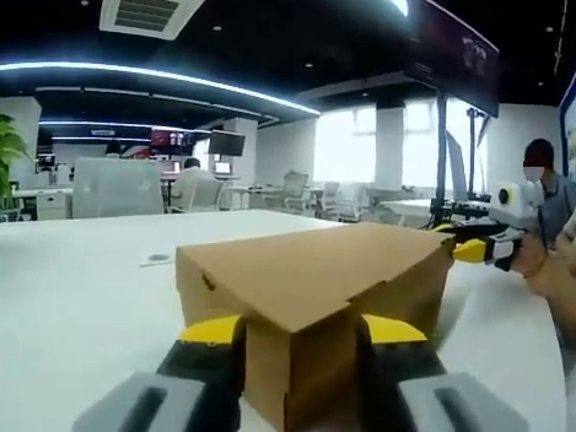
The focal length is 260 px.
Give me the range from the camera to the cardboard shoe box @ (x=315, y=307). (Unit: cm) 12.2 centimetres.
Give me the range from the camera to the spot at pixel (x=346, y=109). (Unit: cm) 470.4 centimetres.
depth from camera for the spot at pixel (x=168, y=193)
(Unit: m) 2.789 metres.
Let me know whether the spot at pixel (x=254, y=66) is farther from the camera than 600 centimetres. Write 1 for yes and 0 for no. 0
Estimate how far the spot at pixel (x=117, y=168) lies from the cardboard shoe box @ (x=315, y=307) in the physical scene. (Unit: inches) 48.1 inches.
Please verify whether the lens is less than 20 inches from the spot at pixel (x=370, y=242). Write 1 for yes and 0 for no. 1
